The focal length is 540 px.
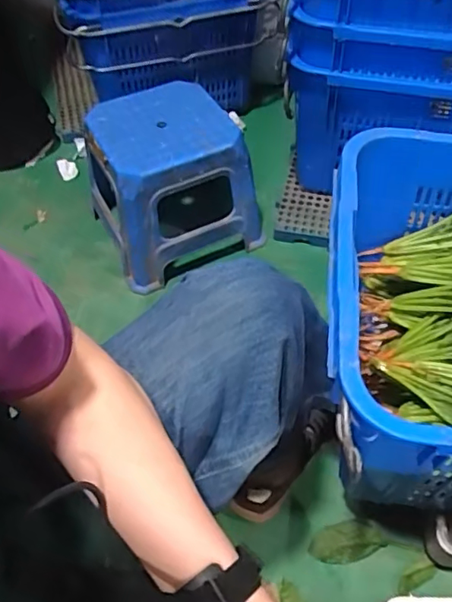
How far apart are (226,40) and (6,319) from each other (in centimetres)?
99.1

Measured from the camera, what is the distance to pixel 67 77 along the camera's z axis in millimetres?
1378

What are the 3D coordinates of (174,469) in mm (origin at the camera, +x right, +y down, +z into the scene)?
(-36, 118, 387)

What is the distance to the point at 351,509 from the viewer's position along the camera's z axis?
2.629 feet

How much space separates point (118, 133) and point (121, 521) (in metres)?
0.73

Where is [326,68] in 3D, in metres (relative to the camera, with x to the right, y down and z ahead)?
(0.162, -0.376, 0.861)

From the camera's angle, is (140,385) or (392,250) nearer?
(140,385)

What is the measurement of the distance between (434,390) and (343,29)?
54.1cm

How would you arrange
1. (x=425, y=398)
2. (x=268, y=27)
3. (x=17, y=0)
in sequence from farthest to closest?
(x=17, y=0) → (x=268, y=27) → (x=425, y=398)

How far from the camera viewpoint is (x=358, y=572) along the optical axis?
2.440 ft

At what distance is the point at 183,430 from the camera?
42.7 cm

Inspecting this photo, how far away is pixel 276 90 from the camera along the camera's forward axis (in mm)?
1356

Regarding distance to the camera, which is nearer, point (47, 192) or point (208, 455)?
point (208, 455)

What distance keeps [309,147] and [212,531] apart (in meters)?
0.81

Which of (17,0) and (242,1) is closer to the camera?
(242,1)

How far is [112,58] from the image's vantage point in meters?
1.12

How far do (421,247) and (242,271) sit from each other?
0.42 metres

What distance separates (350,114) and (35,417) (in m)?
0.74

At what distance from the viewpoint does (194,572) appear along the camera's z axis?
35.4cm

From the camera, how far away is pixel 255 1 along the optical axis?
1.07 m

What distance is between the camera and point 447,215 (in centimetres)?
75.9

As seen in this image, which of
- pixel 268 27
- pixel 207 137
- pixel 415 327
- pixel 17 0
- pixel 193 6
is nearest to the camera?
pixel 415 327

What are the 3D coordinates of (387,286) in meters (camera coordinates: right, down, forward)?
(0.248, -0.022, 0.830)
